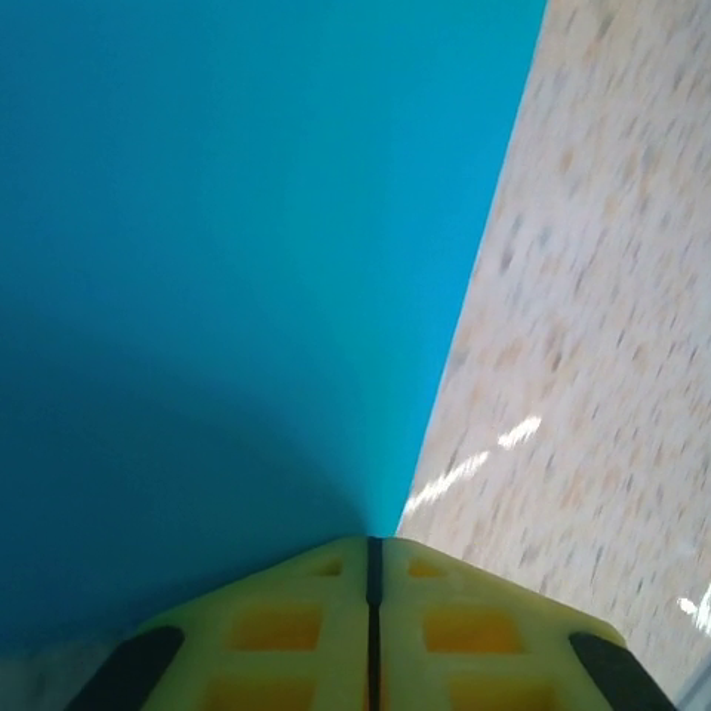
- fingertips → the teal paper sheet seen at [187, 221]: 61 mm
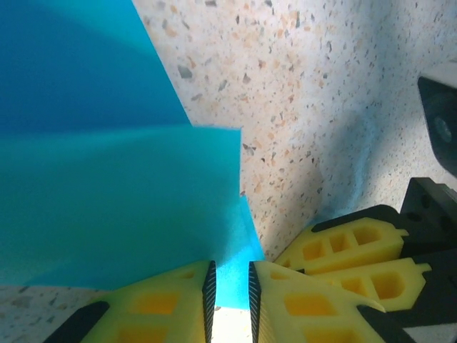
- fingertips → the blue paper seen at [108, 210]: 47 mm
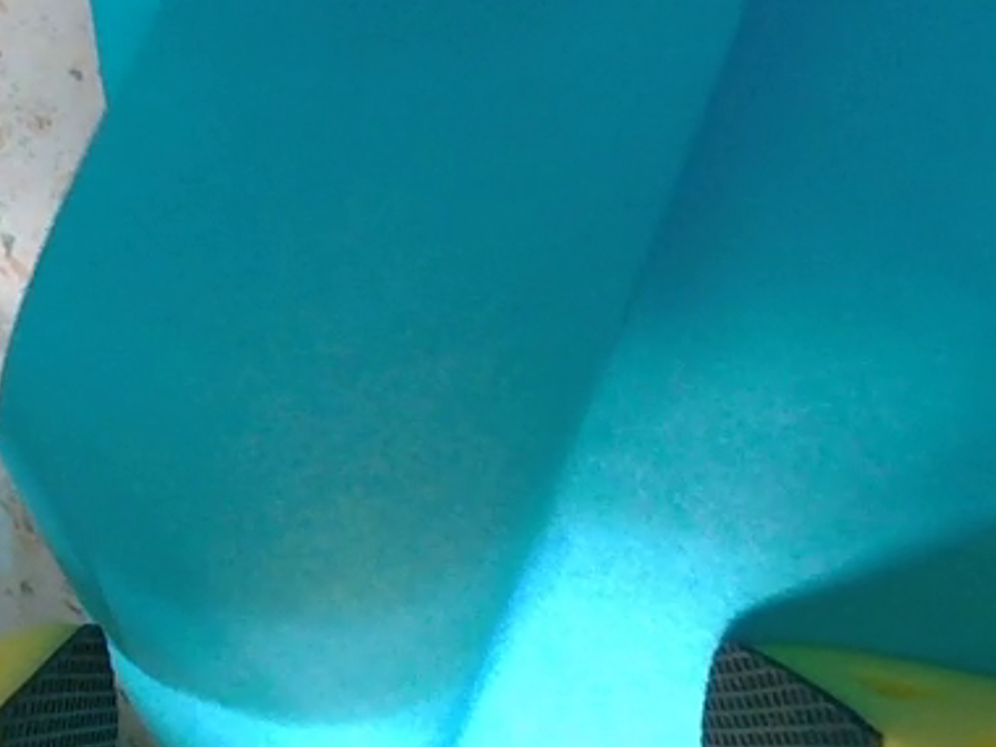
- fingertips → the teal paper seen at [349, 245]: 40 mm
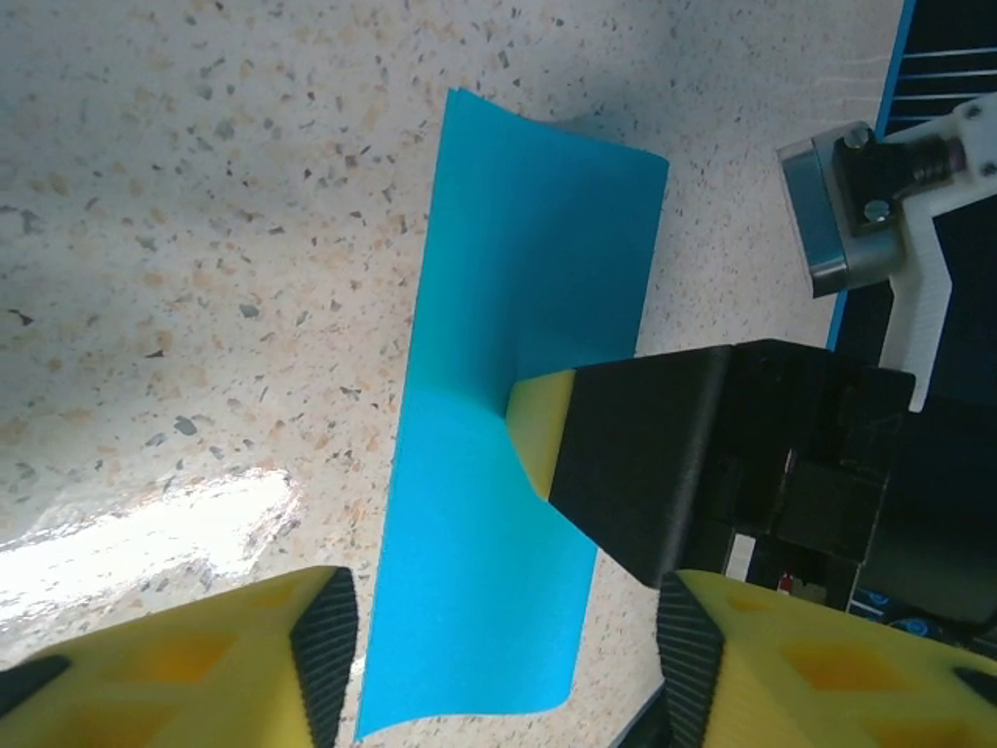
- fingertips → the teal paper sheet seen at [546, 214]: 128 mm
